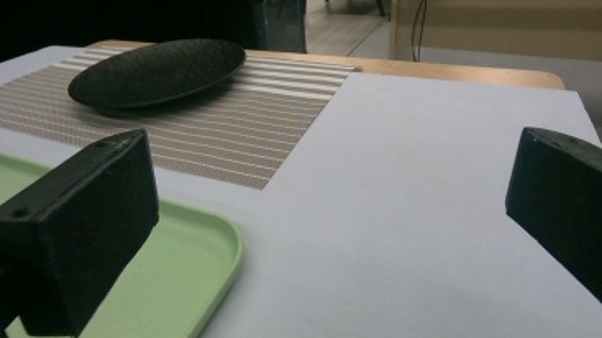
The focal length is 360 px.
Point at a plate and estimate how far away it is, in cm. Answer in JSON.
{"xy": [158, 73], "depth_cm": 46.1}
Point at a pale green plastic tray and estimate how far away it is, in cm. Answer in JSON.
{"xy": [158, 307], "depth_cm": 18.8}
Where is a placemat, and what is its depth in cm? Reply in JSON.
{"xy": [225, 135], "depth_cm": 33.7}
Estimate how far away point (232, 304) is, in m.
0.192
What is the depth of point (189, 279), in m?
0.201
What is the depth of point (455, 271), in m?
0.197
